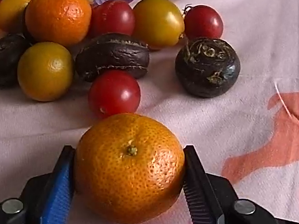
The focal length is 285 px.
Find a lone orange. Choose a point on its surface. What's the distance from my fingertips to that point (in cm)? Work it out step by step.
Where the fingertips would meet: pixel (132, 160), depth ~ 12.9 cm
Lone orange: pixel (129, 168), depth ~ 9.5 cm
Ahead = object depth - fingertip depth = 9.5 - 12.9 = -3.4 cm
Right of the fingertips ~ -0.1 cm
Down from the fingertips ~ -0.7 cm
Straight-line distance = sqrt(ahead**2 + right**2 + down**2) = sqrt((-3.4)**2 + (-0.1)**2 + (-0.7)**2) = 3.5 cm
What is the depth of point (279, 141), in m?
0.135
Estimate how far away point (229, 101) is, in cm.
16.0
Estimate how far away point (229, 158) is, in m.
0.133
